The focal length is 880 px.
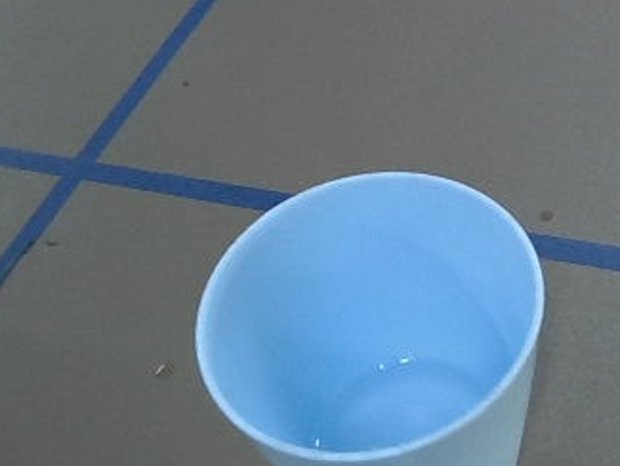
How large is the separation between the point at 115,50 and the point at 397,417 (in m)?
0.248

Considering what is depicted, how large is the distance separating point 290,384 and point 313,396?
0.013 m

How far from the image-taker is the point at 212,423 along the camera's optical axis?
279mm

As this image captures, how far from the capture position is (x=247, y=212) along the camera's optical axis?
337 mm

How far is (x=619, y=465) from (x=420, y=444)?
10.1cm

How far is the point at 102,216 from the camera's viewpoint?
35.2cm

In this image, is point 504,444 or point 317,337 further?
point 317,337

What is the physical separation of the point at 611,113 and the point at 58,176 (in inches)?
8.73

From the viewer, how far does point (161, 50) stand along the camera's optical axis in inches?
16.38

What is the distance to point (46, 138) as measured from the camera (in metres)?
0.392

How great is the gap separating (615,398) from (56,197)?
9.10 inches

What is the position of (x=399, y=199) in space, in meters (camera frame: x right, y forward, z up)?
(0.022, 0.216, 0.008)

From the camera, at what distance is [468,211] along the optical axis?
0.210 metres

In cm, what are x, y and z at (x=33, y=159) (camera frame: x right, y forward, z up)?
(-11.4, 38.4, 3.0)

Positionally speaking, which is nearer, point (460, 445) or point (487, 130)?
point (460, 445)

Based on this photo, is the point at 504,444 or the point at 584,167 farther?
the point at 584,167

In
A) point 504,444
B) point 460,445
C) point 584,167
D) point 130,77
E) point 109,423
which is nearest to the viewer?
point 460,445

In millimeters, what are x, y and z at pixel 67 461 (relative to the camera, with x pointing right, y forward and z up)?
(-76, 282, -72)

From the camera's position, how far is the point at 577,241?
0.958 feet

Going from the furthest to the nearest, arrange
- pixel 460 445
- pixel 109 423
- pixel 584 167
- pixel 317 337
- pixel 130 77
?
pixel 130 77, pixel 584 167, pixel 109 423, pixel 317 337, pixel 460 445

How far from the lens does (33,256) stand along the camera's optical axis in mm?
347

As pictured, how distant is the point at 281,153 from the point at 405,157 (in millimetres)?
50

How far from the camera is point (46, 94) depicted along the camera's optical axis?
0.412 m
